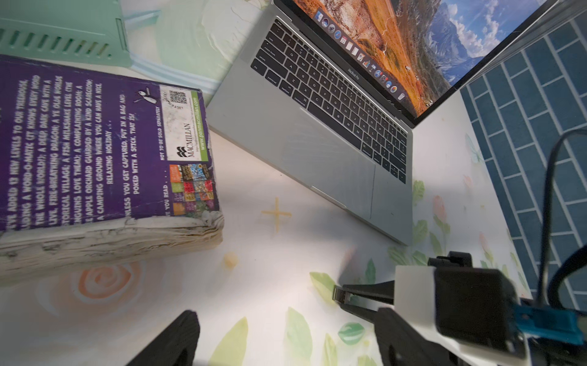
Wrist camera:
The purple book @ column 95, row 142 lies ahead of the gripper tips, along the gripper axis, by 7.1 cm.
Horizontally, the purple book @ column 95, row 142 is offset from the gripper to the left.
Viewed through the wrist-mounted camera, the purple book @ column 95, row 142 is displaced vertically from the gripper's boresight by 5.8 cm up.
